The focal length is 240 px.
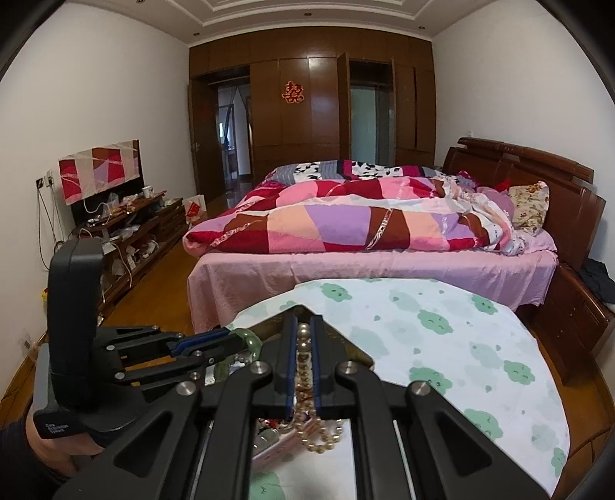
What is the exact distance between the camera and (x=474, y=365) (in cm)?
25.1

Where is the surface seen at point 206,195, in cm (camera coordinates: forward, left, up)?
(338.0, 145.6, 104.0)

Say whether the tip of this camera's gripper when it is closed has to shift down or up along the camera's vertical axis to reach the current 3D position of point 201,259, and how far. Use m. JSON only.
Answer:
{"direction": "up", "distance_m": 0.051}

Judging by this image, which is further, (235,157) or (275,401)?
(235,157)

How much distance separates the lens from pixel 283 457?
7.28 inches

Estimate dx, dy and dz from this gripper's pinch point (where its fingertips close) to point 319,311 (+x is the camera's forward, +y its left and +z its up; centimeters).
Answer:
(25.8, -3.2, -4.5)

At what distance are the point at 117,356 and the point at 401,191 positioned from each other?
1.258 m

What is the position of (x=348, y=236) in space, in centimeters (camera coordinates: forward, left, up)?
(86.4, -17.9, 9.6)

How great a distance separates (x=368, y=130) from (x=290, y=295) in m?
3.937

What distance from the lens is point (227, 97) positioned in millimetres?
3398

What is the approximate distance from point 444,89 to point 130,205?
3838mm

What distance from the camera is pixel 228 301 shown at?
912mm

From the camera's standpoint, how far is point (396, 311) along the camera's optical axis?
376 mm

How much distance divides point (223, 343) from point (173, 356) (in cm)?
4.3

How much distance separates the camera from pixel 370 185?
1.112 metres

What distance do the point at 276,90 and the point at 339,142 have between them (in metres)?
1.140

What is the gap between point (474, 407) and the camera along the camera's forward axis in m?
0.198

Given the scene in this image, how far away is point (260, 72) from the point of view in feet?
7.836

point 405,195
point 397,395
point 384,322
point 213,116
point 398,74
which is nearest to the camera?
point 397,395

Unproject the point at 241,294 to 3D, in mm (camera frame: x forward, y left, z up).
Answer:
(893, 230, -122)

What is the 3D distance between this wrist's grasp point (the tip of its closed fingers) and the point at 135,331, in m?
0.143

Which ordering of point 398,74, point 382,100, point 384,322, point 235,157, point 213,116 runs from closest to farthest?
1. point 384,322
2. point 398,74
3. point 382,100
4. point 213,116
5. point 235,157

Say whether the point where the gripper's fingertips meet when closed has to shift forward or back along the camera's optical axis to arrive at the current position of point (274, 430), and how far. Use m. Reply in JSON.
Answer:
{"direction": "forward", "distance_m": 0.075}

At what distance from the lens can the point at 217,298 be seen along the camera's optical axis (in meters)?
0.902

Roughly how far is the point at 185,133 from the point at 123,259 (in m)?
2.156

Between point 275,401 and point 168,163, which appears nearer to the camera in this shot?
point 275,401

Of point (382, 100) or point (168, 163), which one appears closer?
point (168, 163)
